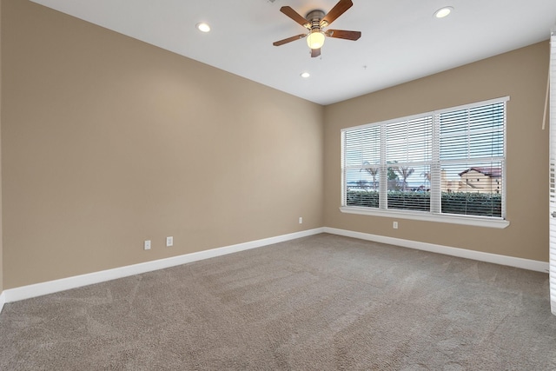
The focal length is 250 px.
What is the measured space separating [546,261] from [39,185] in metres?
5.83

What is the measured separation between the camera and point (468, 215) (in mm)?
3836

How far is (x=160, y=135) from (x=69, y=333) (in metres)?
2.27

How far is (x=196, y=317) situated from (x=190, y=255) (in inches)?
61.3

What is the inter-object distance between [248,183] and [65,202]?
2.40 meters

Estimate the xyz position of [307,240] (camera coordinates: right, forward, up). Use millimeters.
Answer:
(568, 4934, -1067)

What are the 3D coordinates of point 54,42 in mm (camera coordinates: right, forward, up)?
(-2307, 2609, 1478)

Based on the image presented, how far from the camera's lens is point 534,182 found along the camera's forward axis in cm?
323

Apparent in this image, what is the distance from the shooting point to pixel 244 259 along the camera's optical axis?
3760 millimetres

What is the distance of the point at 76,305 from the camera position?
2354 mm

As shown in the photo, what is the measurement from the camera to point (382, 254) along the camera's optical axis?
4008mm

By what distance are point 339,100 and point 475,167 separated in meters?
2.76

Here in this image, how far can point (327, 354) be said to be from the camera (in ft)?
5.54

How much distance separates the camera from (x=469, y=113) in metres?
3.78

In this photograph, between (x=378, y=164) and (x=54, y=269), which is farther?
(x=378, y=164)

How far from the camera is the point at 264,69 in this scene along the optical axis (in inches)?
155

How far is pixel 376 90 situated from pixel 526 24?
85.7 inches

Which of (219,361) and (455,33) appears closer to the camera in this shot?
(219,361)

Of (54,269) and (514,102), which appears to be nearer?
(54,269)

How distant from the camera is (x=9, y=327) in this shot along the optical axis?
6.53ft

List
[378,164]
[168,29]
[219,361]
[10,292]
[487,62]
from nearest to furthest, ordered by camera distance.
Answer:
[219,361], [10,292], [168,29], [487,62], [378,164]

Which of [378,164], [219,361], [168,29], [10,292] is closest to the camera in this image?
[219,361]

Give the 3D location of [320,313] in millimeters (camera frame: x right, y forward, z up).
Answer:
(372, 2236, -1129)
